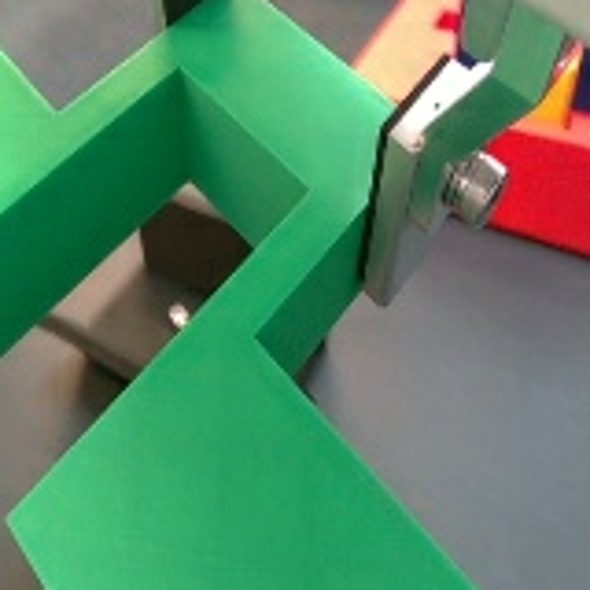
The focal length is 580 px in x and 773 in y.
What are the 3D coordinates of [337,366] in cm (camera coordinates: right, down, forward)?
(2.2, 2.8, 30.4)

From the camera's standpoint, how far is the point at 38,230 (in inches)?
5.35

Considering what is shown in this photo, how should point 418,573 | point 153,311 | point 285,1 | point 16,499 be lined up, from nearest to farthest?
point 418,573, point 16,499, point 153,311, point 285,1

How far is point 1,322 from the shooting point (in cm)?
14.0

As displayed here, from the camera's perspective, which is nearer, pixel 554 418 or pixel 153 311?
pixel 554 418

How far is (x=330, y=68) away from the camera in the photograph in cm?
15.5

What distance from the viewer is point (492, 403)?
0.948 ft

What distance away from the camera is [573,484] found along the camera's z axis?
261 millimetres

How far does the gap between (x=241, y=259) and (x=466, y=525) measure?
0.468 feet

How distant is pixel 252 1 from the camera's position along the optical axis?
16.6 cm

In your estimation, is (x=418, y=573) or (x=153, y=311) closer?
(x=418, y=573)

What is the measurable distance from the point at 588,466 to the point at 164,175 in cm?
21.5

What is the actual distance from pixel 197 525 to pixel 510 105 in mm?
81

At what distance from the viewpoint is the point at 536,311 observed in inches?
12.92

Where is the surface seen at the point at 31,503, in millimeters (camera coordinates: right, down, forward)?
(-47, 28, 100)

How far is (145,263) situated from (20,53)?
21.0 centimetres

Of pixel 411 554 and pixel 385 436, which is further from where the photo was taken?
pixel 385 436

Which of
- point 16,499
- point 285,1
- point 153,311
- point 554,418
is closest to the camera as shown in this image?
point 16,499

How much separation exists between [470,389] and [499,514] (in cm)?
5.5

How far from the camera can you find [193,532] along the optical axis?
0.325ft

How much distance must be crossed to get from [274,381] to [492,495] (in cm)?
17.8

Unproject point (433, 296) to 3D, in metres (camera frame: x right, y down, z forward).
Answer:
(0.079, 0.001, 0.336)

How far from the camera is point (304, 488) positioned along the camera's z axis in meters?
0.105
